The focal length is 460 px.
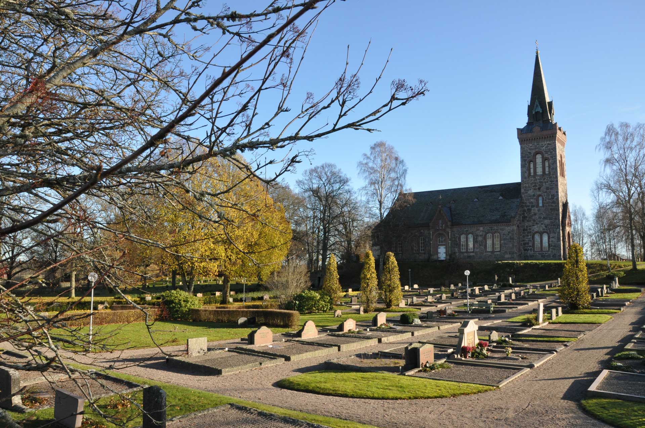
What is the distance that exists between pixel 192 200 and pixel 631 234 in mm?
51332

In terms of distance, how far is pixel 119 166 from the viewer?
1.75m

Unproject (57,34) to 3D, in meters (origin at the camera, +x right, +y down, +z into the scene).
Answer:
(-3.23, -2.20, 5.66)

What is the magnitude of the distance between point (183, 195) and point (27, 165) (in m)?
1.64

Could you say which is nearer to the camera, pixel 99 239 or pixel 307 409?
pixel 99 239

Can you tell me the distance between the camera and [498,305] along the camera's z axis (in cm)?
3272

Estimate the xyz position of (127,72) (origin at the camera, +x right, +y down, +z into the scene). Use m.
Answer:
(-2.16, -1.58, 5.16)

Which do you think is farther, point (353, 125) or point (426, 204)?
point (426, 204)

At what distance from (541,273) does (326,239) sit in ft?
76.2

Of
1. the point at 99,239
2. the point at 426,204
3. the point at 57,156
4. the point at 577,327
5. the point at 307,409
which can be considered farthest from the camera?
the point at 426,204

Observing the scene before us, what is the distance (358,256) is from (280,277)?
28.2 meters

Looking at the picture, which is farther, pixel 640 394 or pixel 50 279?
pixel 640 394

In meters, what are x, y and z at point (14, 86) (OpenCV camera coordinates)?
(-3.41, -1.41, 5.14)

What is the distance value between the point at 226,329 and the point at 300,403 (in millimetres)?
13235

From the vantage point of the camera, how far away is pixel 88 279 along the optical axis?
23.4 ft

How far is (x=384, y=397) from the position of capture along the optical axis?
435 inches

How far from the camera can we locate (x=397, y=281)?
3142cm

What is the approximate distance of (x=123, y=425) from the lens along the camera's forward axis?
356 cm

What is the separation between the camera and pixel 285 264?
3303 centimetres

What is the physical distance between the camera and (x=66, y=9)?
4.85 m

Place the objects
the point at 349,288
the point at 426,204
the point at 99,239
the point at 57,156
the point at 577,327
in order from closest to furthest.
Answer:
the point at 57,156 < the point at 99,239 < the point at 577,327 < the point at 349,288 < the point at 426,204

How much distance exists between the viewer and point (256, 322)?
2502cm

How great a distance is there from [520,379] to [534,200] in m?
45.8
